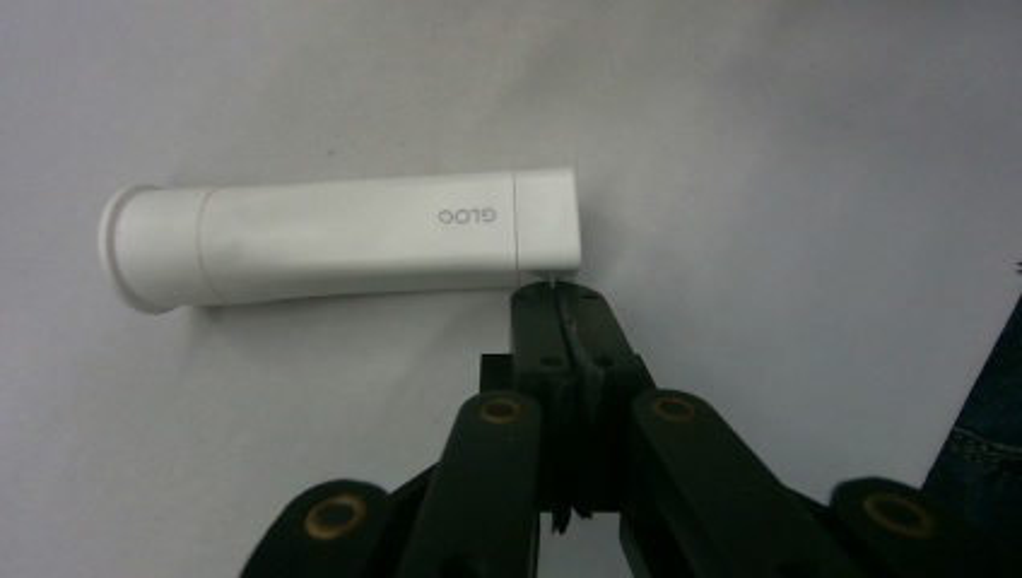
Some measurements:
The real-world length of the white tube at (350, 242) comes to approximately 8.8 cm.
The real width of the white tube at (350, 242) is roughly 2.2 cm.
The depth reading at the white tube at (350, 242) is 9.8 cm.
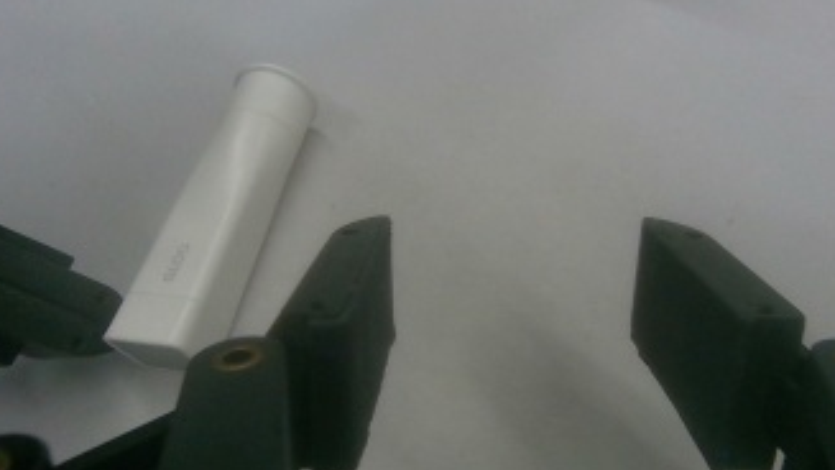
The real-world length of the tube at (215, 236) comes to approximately 8.9 cm.
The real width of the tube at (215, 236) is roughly 2.5 cm.
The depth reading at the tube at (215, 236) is 14.7 cm.
